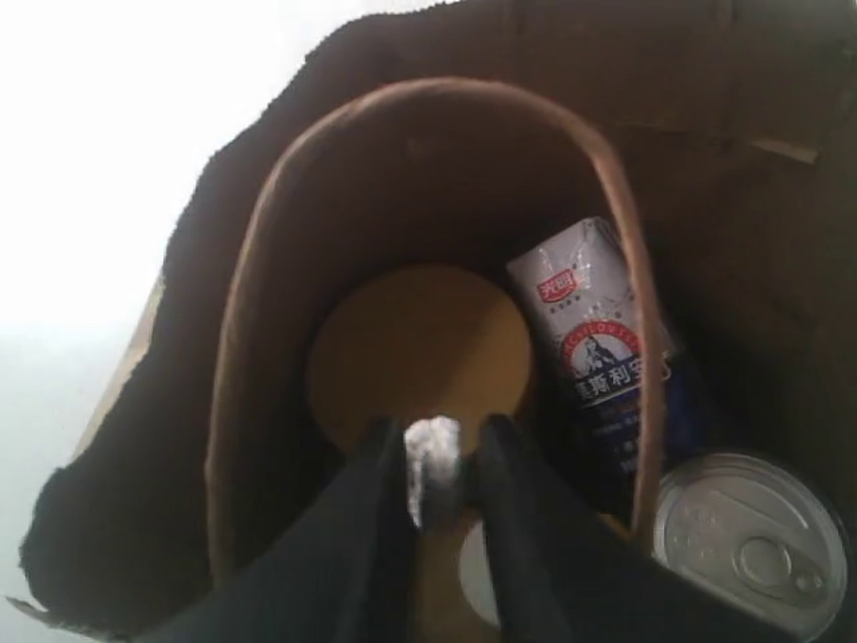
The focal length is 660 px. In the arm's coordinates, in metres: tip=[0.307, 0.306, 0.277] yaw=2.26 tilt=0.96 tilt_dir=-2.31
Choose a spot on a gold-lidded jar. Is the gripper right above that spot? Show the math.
Gold-lidded jar: at (417, 342)
Where the gripper would land: below the image
Error right in the image ≈ -0.024 m
Error up in the image ≈ 0.091 m
Image right, in the arm's axes = (cos(yaw), sin(yaw)) = (cos(2.26), sin(2.26)) = (-0.636, 0.772)
Image up, in the arm's axes = (-sin(yaw), cos(yaw)) = (-0.772, -0.636)
Move = error right * image right + error up * image up = -0.024 * (-0.636, 0.772) + 0.091 * (-0.772, -0.636) = (-0.055, -0.076) m
Goal = tip + move = (0.307, 0.306) + (-0.055, -0.076) = (0.252, 0.230) m
Distance to move = sqrt((-0.055)^2 + (-0.076)^2) = 0.094 m
Lined up (within 0.02 m)? 0.094 >= 0.02, so no
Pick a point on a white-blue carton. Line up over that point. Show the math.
White-blue carton: at (599, 334)
Where the gripper would land: below the image
Error right in the image ≈ 0.046 m
Error up in the image ≈ 0.090 m
Image right, in the arm's axes = (cos(yaw), sin(yaw)) = (cos(2.26), sin(2.26)) = (-0.636, 0.772)
Image up, in the arm's axes = (-sin(yaw), cos(yaw)) = (-0.772, -0.636)
Move = error right * image right + error up * image up = 0.046 * (-0.636, 0.772) + 0.090 * (-0.772, -0.636) = (-0.099, -0.022) m
Goal = tip + move = (0.307, 0.306) + (-0.099, -0.022) = (0.208, 0.284) m
Distance to move = sqrt((-0.099)^2 + (-0.022)^2) = 0.101 m
Lined up before moving (within 0.02 m)? 0.101 >= 0.02, so no
